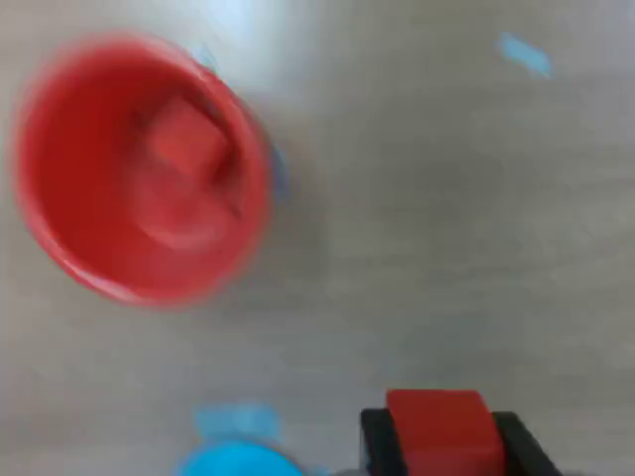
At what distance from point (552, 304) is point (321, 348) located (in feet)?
0.380

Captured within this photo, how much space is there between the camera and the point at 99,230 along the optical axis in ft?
0.877

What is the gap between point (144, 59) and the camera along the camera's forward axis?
223mm

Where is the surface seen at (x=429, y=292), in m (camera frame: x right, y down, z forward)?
(0.056, 0.026, 0.302)

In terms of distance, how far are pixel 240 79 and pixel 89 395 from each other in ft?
0.608

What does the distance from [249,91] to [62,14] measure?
9.5 centimetres

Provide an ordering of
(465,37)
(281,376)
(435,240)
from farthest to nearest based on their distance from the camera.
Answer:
(281,376) → (435,240) → (465,37)

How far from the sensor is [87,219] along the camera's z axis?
265 millimetres

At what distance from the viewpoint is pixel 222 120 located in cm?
26.2

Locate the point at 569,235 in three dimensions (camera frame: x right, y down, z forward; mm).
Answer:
(120, -2, 291)

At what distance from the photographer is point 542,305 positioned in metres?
0.299

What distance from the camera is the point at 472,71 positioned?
0.916ft

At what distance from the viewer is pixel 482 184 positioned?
0.949 feet

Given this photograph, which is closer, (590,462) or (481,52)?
(481,52)

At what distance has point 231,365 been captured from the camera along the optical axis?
0.319 meters

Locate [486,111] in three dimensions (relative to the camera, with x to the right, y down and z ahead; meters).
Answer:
(0.079, -0.059, 0.282)

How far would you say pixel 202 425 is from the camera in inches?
12.86

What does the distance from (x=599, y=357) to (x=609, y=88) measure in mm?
129

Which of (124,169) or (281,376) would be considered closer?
(124,169)

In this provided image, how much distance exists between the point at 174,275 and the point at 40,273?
0.103 m

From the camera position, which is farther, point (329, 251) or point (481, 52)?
point (329, 251)

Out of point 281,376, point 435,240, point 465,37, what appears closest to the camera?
point 465,37

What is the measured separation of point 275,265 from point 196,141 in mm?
76
